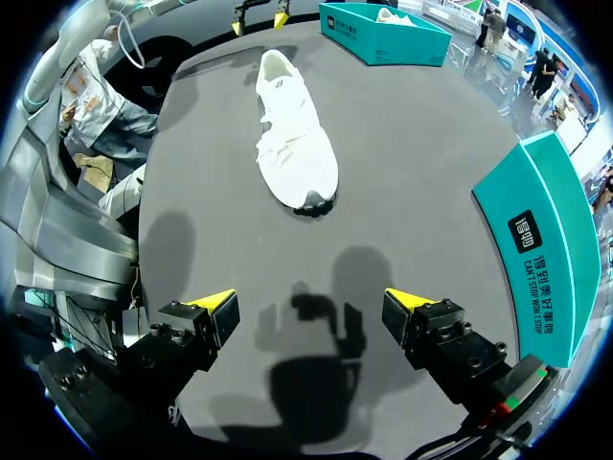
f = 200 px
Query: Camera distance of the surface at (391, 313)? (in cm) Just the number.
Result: 9.7
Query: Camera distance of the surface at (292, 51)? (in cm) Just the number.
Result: 47.7
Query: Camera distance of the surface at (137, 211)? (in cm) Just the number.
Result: 60.6
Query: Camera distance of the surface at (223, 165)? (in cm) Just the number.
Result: 32.6
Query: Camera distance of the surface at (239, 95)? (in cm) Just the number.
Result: 40.2
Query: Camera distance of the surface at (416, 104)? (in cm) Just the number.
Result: 34.7
